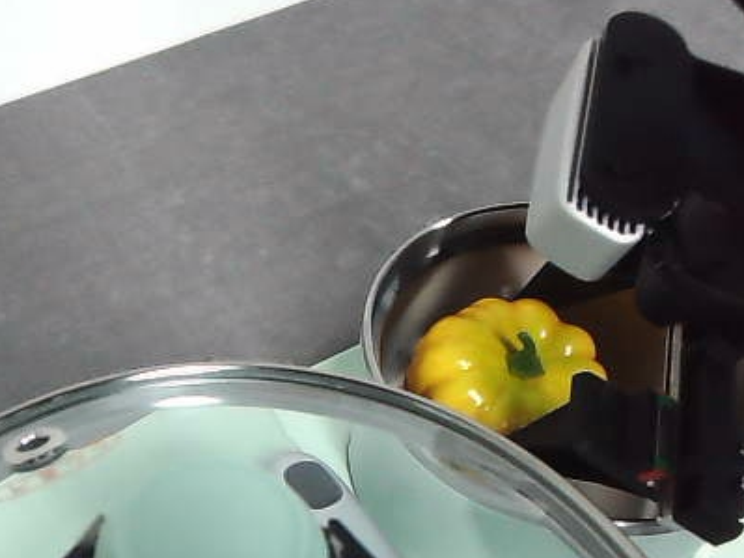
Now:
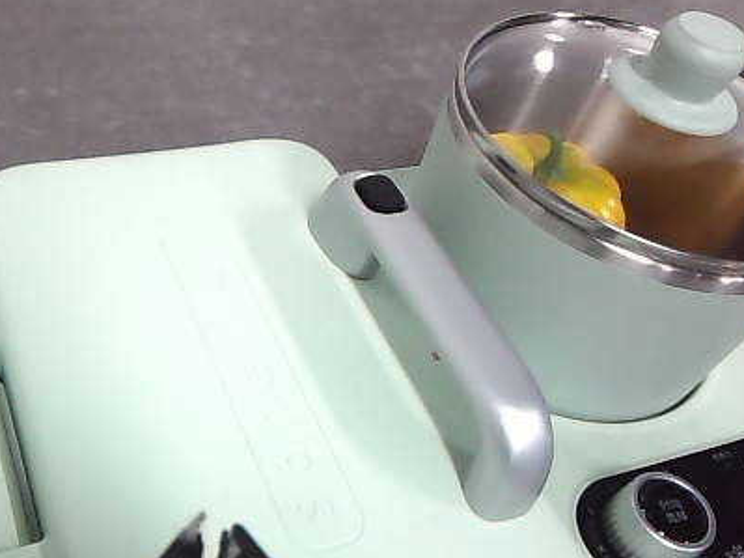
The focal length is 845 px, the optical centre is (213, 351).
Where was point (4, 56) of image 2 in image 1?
out of view
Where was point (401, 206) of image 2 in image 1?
[333, 494]
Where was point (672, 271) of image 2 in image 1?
[620, 526]
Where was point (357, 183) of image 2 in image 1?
[287, 472]
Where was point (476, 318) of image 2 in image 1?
out of view
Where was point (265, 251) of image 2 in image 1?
hidden
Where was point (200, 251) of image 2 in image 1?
hidden
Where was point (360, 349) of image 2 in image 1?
out of view
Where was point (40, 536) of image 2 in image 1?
out of view
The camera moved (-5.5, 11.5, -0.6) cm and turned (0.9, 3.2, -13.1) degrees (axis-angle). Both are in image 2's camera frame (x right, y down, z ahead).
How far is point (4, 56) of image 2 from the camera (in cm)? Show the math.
In image 1: out of view, so can't triangulate
Depth by eye ≈ 54.5 cm
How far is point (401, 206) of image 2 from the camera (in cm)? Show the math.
In image 1: (333, 494)
Lens distortion: small
Corrected for the turn = (333, 494) rotated by (-0.9, -3.2, 13.1) degrees = (249, 525)
Parallax in y = 525 - 206 = 319 px
Pixels from centre = 525 - 351 = 174 px
Depth = (focal length × move down - pixels from centre × move ahead) / parallax = (845 × 11.5 - 174 × (-0.6)) / 319 = (9717.5 - (-104.4)) / 319 = 9821.9 / 319 = 30.8 cm
